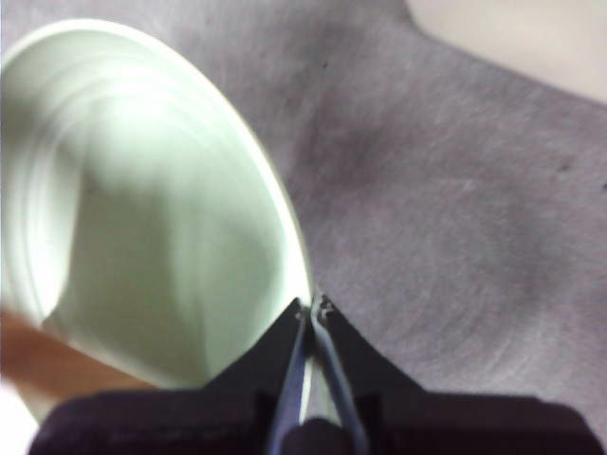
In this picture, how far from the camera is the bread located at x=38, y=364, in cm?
19.7 centimetres
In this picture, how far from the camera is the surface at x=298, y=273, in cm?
13.6 centimetres
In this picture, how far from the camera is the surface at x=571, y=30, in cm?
20.4 centimetres
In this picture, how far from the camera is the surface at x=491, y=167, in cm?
27.1 centimetres
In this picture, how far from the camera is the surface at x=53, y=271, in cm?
20.2 centimetres
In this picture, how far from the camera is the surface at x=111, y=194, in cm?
18.7 centimetres
